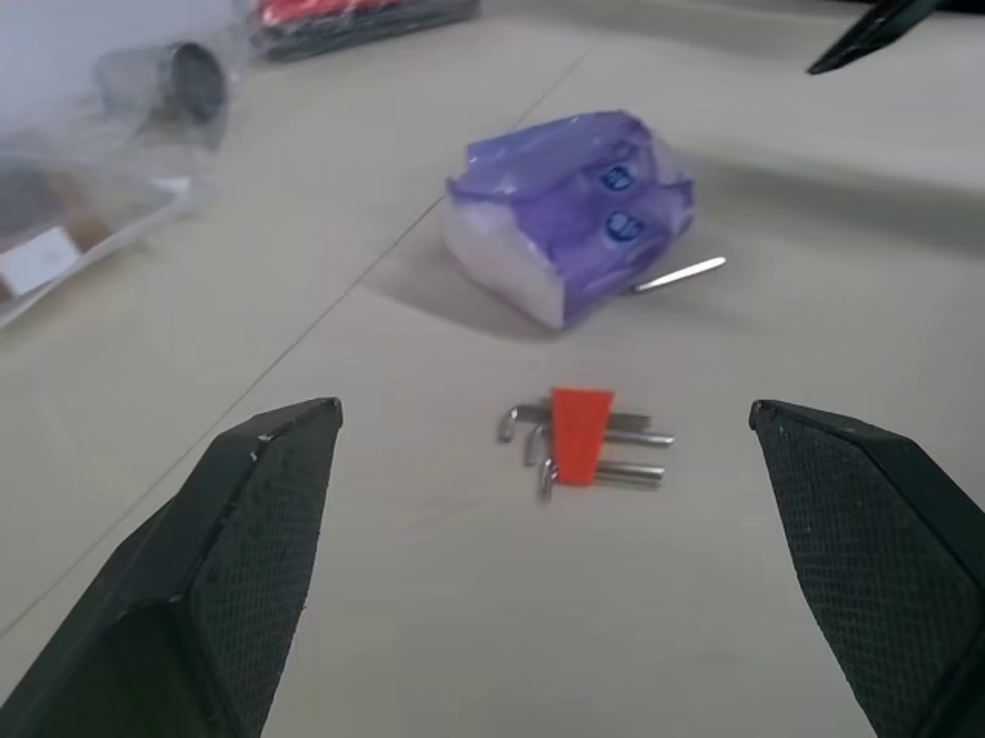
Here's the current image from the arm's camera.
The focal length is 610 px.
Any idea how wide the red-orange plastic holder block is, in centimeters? 2.2cm
